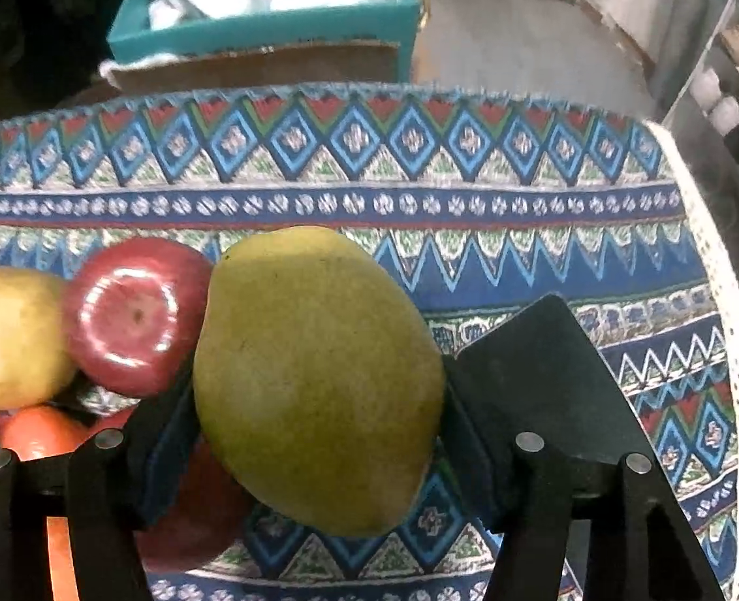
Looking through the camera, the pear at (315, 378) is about 76 mm away.
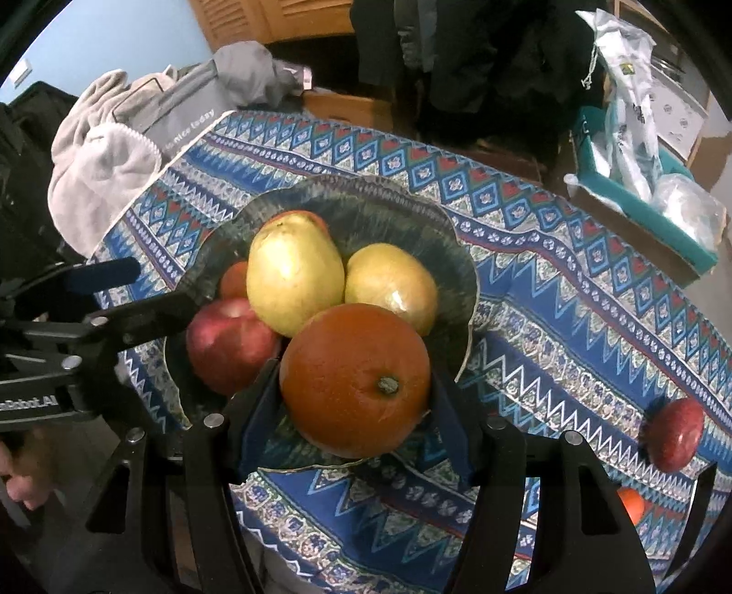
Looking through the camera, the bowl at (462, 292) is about 170 mm away.
